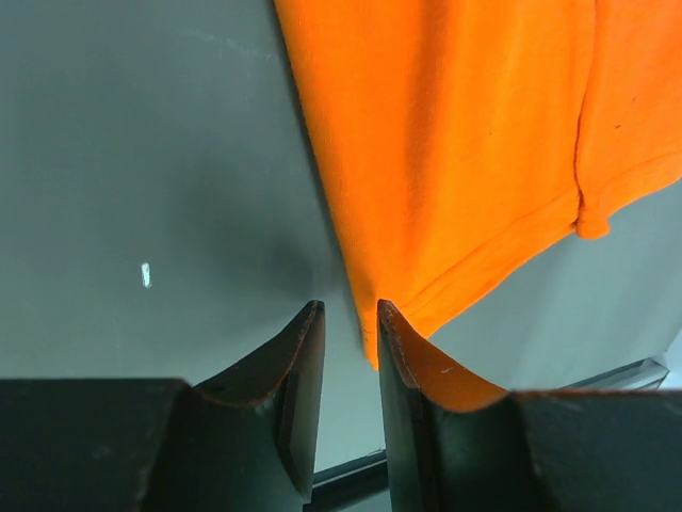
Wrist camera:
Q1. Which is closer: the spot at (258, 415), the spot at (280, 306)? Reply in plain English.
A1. Pretty sure it's the spot at (258, 415).

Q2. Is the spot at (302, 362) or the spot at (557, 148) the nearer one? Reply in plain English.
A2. I'd say the spot at (302, 362).

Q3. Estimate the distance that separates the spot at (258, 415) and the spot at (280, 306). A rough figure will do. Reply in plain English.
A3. It's about 106 millimetres.

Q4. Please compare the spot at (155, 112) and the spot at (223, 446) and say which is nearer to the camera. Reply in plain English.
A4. It looks like the spot at (223, 446) is nearer.

